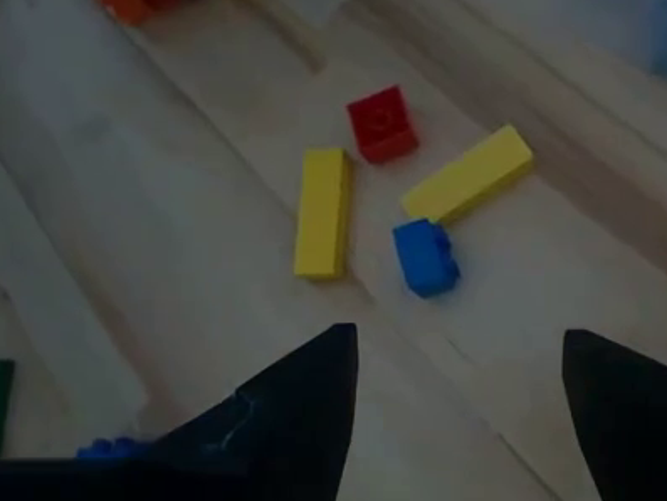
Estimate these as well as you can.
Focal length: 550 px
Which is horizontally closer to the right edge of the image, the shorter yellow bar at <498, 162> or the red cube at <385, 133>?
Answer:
the shorter yellow bar
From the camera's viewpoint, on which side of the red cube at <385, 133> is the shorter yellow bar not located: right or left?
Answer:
left
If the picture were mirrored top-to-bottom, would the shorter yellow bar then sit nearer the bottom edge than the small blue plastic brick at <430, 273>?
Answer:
yes
